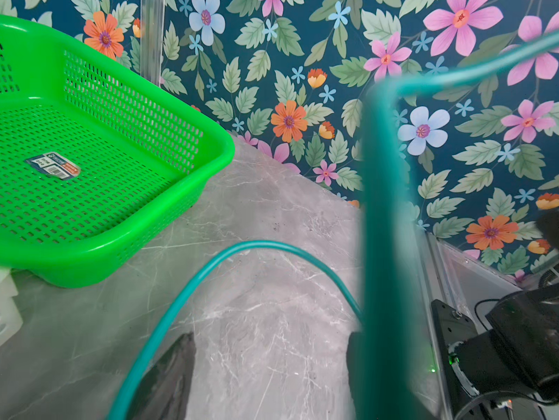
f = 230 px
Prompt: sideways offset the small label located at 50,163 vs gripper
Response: 29.4 cm to the left, approximately.

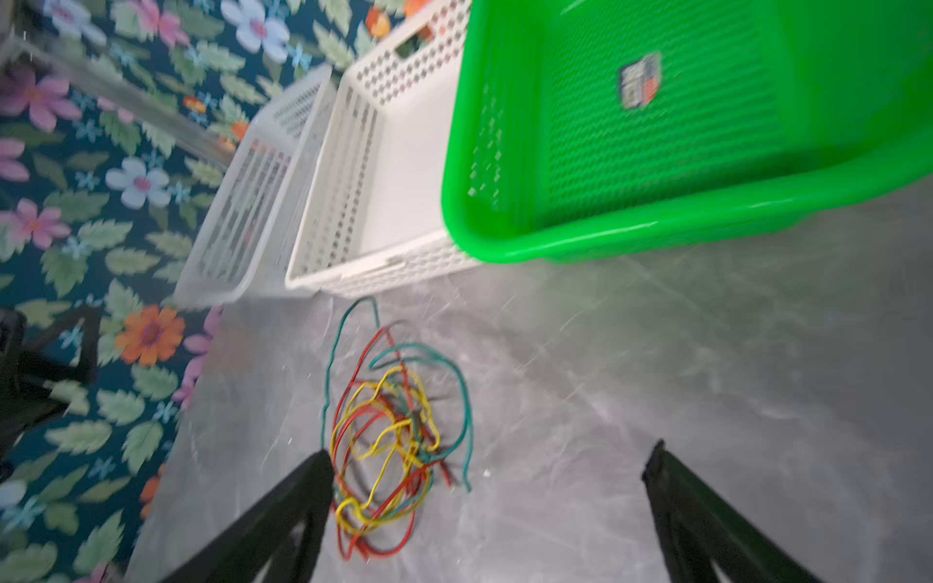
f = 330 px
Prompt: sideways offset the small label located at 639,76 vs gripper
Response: 15.0 cm to the right, approximately.

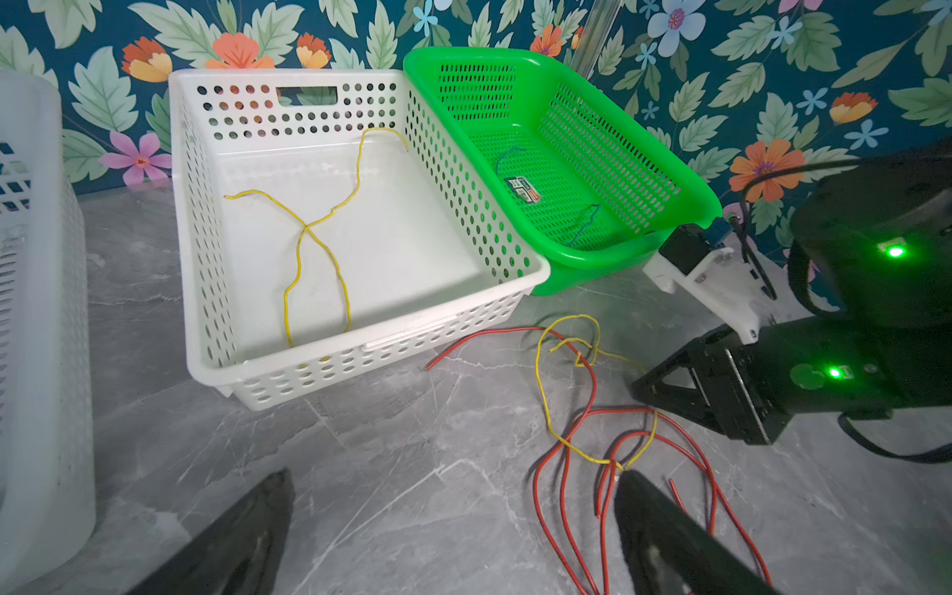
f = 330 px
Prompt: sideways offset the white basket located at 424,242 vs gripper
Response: 4.1 cm to the left, approximately.

